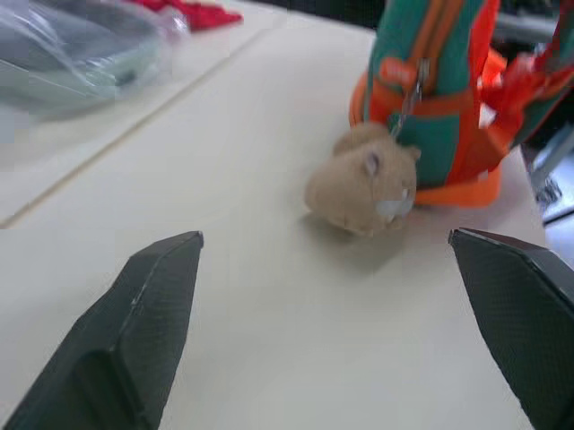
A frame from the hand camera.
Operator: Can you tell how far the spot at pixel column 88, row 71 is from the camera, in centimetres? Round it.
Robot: Approximately 32 centimetres.
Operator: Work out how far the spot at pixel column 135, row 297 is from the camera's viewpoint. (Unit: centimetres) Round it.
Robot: I'd estimate 6 centimetres.
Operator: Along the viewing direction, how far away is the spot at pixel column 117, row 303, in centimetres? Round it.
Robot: It's about 6 centimetres away.
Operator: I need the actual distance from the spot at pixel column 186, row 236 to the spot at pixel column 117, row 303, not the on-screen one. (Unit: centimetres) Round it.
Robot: Estimated: 3 centimetres.
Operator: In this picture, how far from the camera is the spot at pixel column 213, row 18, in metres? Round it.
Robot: Its depth is about 0.54 metres.
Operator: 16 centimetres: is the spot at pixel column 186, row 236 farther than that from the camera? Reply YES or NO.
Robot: NO
